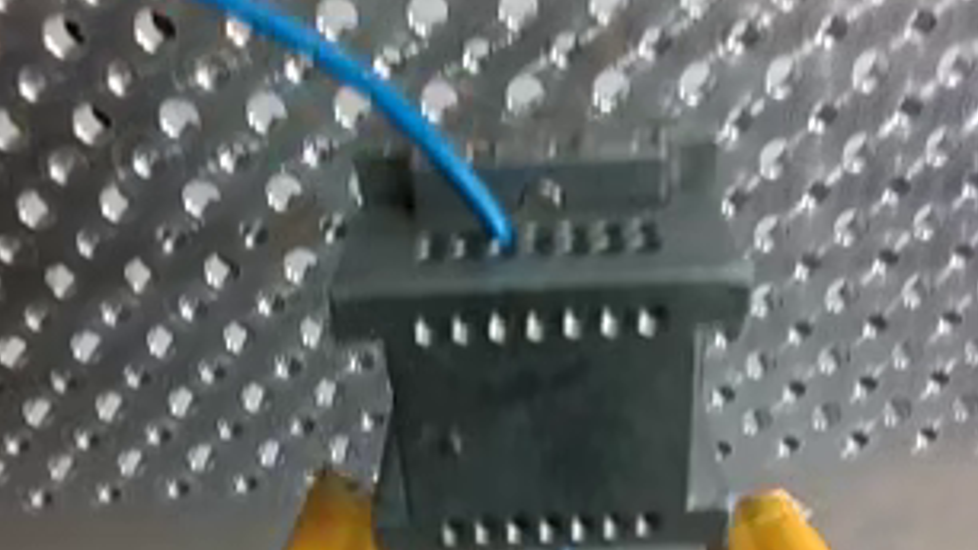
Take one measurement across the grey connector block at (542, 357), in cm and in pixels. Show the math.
Real span ≈ 4.4 cm
Endpoints: (536, 166), (548, 543)
Span in the image = √((548 − 536)² + (543 − 166)²) = 377 px
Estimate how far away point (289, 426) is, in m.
0.273
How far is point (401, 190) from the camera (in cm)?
11.0
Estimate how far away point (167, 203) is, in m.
0.235
